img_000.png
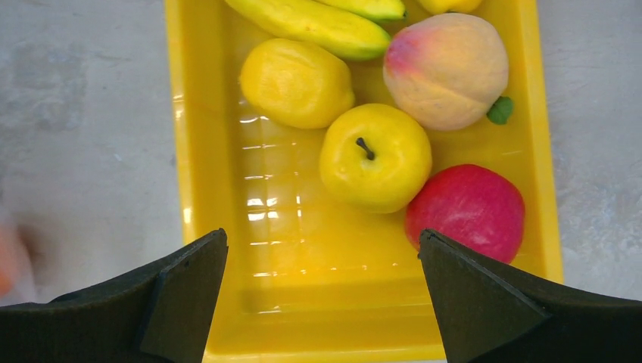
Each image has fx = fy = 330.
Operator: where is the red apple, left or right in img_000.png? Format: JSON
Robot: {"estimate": "right"}
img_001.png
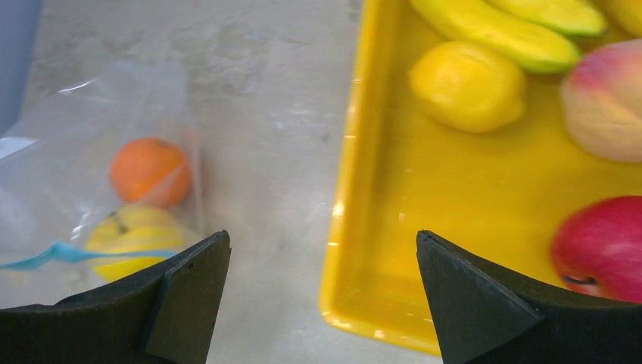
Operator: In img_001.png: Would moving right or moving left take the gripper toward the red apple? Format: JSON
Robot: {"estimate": "right"}
